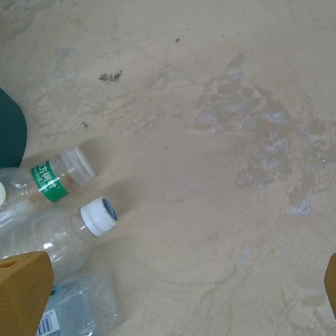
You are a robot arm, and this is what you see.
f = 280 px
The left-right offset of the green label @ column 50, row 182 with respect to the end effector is thirteen centimetres to the left.
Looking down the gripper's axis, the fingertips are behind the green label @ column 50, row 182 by sixteen centimetres.
